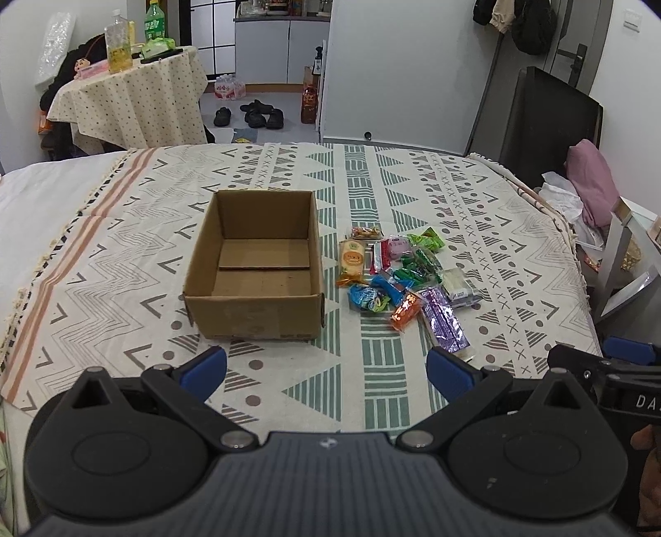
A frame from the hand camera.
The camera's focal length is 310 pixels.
the point at (288, 423) camera distance (centimetres) = 32.0
the point at (581, 322) camera distance (centimetres) = 40.9
the point at (396, 62) camera distance (centimetres) = 134.6
the point at (513, 184) camera distance (centimetres) = 70.0
the point at (283, 35) camera distance (centimetres) = 203.1
